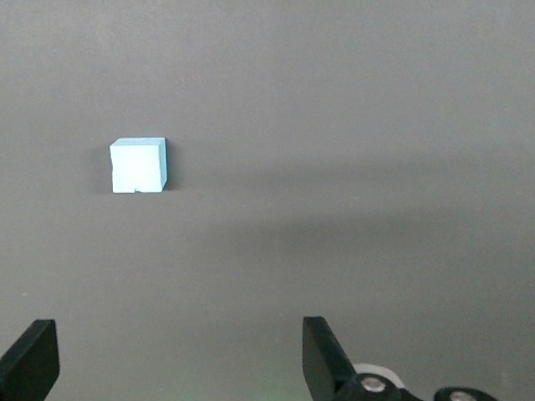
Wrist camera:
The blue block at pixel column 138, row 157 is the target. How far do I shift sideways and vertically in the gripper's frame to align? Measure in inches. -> 2.9 to the left, then 2.6 up
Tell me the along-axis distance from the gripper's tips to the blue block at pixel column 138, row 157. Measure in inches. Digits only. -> 13.7
